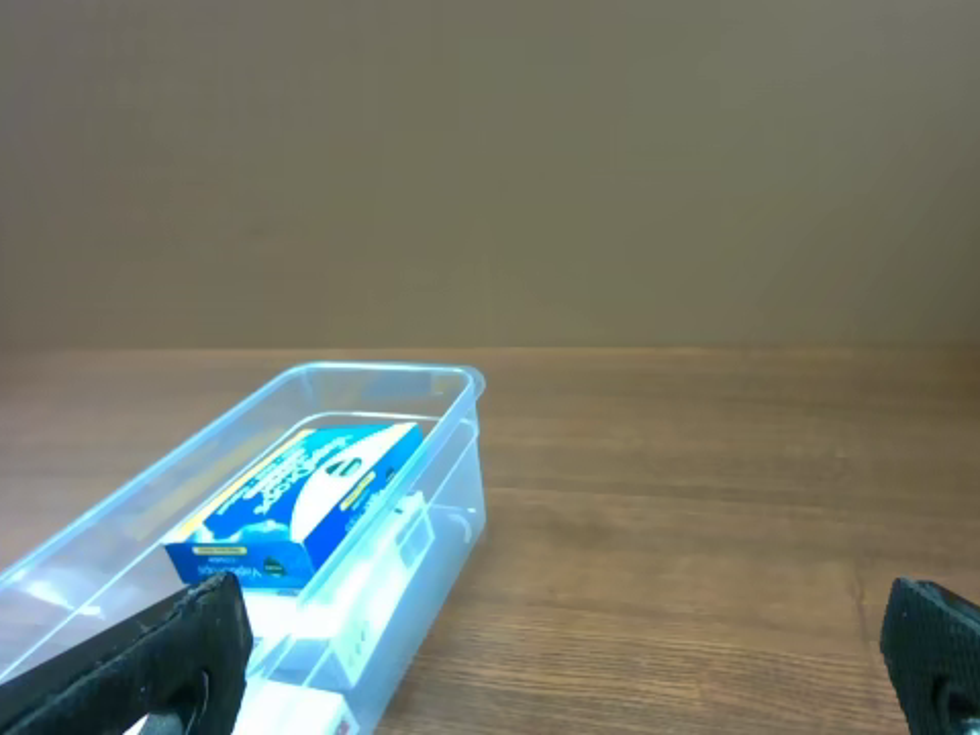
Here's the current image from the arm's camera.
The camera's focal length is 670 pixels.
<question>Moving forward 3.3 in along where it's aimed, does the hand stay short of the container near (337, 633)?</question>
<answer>Yes.</answer>
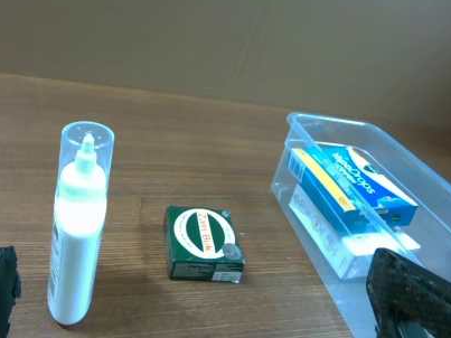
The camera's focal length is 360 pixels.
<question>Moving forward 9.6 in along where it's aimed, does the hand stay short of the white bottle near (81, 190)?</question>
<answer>No.</answer>
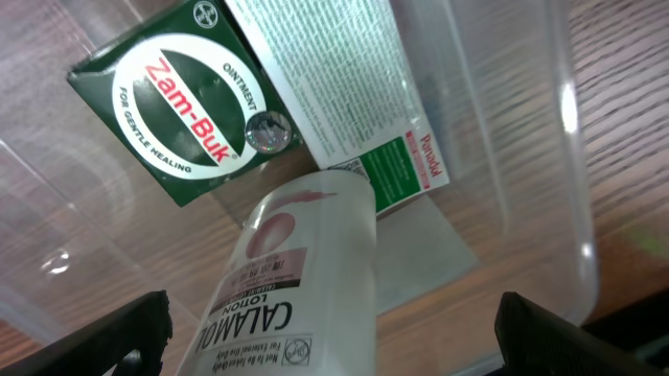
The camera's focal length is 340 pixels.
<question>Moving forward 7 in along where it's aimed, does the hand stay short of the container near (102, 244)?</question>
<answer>No.</answer>
